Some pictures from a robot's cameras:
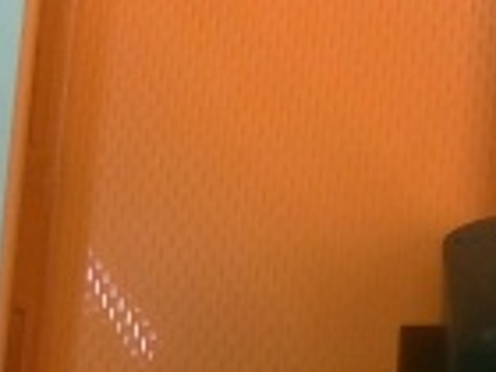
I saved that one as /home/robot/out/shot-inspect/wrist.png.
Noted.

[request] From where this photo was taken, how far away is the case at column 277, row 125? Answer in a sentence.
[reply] The depth is 10 cm.
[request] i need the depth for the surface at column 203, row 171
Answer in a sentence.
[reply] It's about 11 cm away.
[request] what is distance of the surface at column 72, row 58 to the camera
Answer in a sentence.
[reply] That's 11 cm.
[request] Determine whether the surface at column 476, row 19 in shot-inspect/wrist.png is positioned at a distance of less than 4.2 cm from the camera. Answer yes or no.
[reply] No.
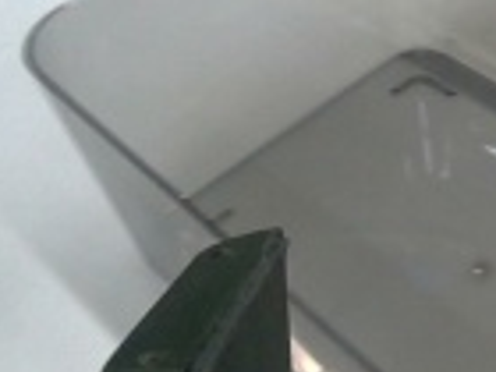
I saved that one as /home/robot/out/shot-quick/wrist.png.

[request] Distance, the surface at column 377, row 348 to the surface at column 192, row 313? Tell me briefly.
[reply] Somewhere around 19 cm.
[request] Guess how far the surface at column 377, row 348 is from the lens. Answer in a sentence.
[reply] That's 26 cm.
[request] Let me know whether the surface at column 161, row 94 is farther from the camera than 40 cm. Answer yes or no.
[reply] No.
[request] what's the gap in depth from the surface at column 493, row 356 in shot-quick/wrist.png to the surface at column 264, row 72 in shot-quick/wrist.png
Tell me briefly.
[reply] Roughly 7 cm farther from the camera.
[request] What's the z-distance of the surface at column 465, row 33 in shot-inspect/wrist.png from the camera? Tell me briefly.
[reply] Estimated at 10 cm.
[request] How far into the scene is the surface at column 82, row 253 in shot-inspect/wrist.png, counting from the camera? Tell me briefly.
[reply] Estimated at 11 cm.
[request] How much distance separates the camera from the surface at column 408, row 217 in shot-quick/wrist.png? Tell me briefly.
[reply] Maybe 30 cm.
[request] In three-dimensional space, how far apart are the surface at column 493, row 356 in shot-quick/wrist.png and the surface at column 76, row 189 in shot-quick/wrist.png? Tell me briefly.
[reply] Around 19 cm.
